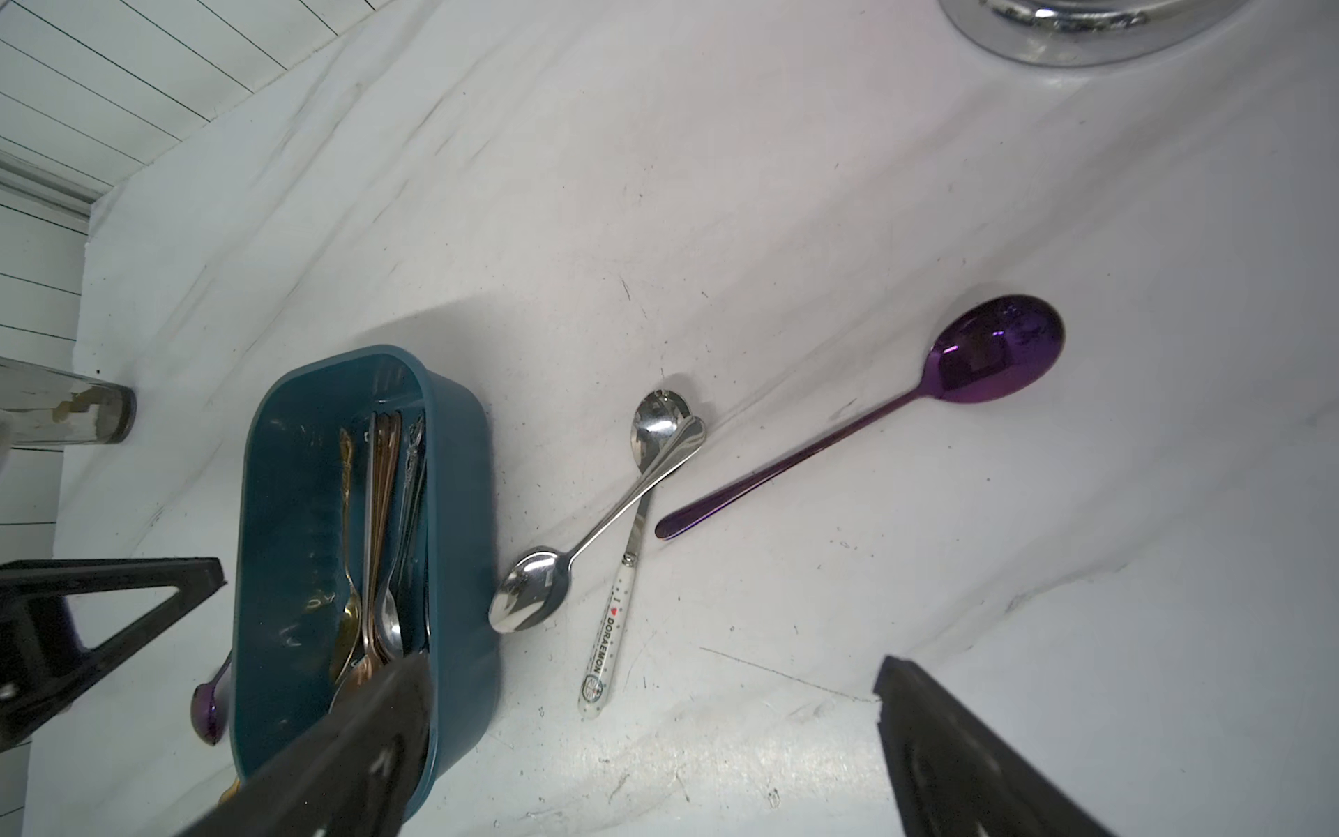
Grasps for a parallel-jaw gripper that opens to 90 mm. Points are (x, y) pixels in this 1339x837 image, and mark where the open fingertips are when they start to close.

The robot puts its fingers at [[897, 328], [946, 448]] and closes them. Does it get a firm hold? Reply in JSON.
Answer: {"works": false, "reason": "slips"}

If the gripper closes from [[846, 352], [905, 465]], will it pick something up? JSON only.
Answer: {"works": false, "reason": "misses"}

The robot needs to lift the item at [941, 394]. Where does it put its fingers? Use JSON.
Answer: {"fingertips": [[967, 290], [995, 425]]}

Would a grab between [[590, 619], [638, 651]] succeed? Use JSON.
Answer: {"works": true}

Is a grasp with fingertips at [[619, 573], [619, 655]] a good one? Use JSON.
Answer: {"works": false, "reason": "too_narrow"}

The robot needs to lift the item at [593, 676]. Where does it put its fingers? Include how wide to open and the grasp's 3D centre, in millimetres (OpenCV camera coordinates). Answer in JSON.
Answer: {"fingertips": [[593, 599], [646, 626]], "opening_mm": 35, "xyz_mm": [-18, 104, 269]}

